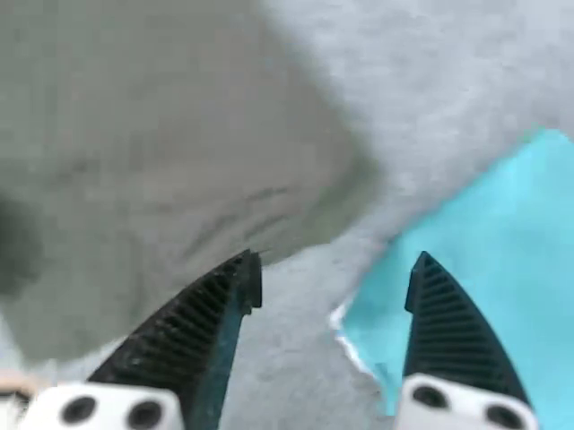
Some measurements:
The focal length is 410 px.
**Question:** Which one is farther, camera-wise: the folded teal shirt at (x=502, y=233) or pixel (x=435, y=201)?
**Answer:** pixel (x=435, y=201)

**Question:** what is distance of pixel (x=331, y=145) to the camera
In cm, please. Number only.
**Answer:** 19.8

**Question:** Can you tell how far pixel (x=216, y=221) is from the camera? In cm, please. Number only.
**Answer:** 21.1

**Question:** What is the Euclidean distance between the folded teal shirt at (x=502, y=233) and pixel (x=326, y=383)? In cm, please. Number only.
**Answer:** 14.0

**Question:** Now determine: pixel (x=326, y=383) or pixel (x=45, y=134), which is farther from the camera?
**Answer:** pixel (x=326, y=383)

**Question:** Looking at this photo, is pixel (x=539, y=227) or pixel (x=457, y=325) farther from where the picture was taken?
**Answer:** pixel (x=539, y=227)

